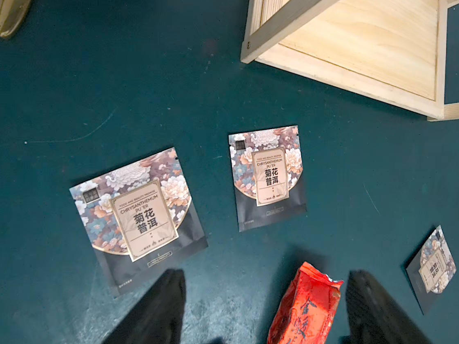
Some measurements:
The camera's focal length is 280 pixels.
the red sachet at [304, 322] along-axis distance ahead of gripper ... 9.2 centimetres
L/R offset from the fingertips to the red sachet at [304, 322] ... Right: 3.5 centimetres
